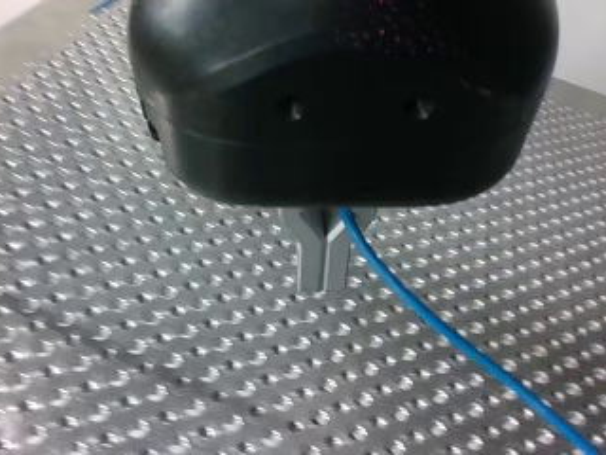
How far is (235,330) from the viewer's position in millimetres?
317

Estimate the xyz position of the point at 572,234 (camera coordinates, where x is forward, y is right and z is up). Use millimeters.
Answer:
(459, 209, -5)

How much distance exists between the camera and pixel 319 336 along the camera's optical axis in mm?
333

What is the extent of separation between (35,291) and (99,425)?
8.6 cm

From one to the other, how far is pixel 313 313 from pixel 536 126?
1.154ft

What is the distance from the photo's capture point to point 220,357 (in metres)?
0.30

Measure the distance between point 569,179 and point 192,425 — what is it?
40.0cm

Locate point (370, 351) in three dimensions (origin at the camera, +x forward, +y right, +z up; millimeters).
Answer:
(330, 38, -71)

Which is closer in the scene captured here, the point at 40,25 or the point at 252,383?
the point at 252,383

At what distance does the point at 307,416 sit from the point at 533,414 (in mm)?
132

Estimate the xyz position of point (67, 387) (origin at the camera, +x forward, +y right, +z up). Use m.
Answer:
(0.270, -0.113, -0.077)

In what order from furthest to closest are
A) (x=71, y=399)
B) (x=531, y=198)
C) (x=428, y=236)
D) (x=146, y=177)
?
(x=531, y=198) > (x=428, y=236) > (x=146, y=177) > (x=71, y=399)

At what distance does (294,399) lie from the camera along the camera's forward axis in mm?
296

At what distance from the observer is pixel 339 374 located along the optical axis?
0.31 meters

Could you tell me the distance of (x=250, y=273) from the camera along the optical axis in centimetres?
35.0

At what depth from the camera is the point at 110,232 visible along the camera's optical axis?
34.8 centimetres

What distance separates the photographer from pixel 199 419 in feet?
0.90

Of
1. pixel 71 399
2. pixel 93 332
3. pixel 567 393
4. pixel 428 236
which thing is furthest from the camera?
pixel 428 236

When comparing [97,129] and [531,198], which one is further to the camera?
[531,198]

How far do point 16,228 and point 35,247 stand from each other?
0.02 metres

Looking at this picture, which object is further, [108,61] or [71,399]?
[108,61]

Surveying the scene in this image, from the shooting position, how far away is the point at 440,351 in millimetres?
343

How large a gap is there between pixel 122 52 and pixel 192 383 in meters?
0.32
